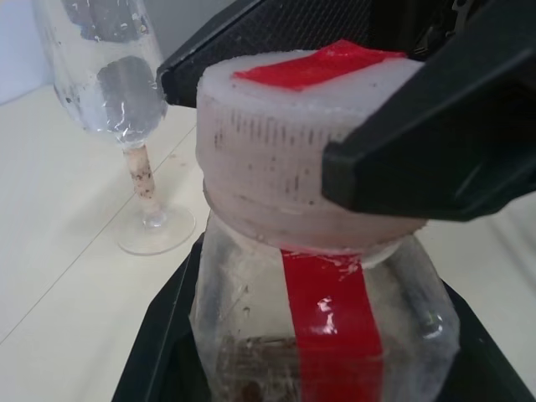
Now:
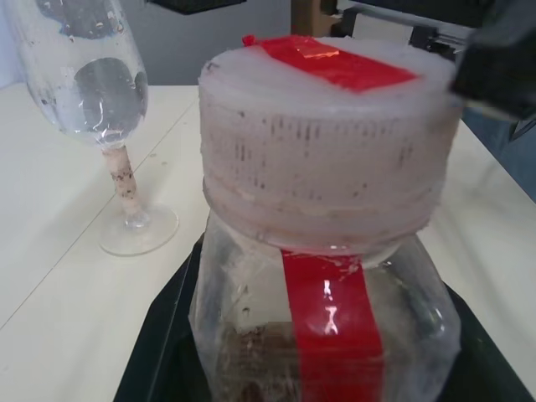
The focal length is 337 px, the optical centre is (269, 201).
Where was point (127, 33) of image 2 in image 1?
[150, 33]
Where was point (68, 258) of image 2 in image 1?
[86, 255]
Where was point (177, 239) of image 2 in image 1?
[194, 240]
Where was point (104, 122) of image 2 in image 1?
[125, 122]
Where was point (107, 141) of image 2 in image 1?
[128, 141]
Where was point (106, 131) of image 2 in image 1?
[127, 130]
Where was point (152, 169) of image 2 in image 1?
[170, 170]
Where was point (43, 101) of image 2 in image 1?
[68, 100]
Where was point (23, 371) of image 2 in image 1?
[39, 364]
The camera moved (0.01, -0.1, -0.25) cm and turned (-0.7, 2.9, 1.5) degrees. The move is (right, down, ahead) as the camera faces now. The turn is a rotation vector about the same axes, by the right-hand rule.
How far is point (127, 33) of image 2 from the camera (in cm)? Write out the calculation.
In image 1: (150, 33)
Lens distortion: small
Without the rotation = (150, 33) rotated by (0.7, -2.9, -1.5) degrees = (125, 28)
Disparity in y = 28 - 33 = -5 px, too small to triangulate
Depth ≈ 20.0 cm
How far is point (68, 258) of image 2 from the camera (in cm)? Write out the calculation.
In image 1: (86, 255)
Lens distortion: small
Without the rotation = (86, 255) rotated by (0.7, -2.9, -1.5) degrees = (65, 257)
Disparity in x = 65 - 68 = -3 px, too small to triangulate
Depth ≈ 27.1 cm
